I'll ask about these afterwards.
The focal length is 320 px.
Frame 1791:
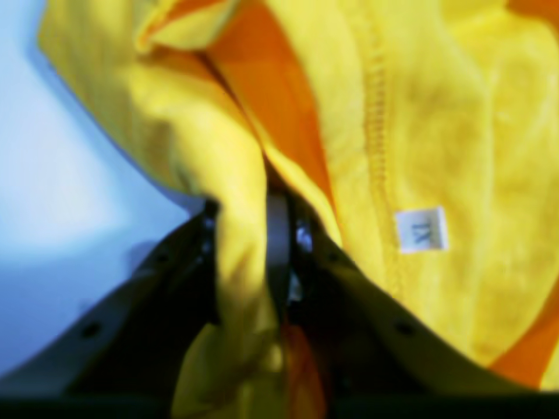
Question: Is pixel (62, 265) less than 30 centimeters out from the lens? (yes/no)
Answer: yes

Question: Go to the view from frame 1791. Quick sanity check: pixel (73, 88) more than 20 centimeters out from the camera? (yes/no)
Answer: no

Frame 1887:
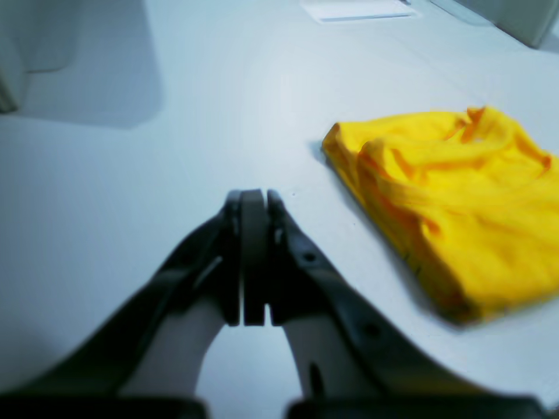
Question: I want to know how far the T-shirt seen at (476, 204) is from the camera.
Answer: 30.5 centimeters

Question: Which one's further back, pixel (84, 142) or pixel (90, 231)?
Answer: pixel (84, 142)

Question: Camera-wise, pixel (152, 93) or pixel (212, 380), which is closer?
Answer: pixel (212, 380)

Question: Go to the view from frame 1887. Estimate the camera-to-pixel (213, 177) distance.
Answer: 31.6 centimeters

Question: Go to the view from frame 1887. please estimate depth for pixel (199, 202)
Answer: 29.3 centimeters

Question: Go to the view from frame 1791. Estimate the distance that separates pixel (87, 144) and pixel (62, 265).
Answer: 4.8 centimeters

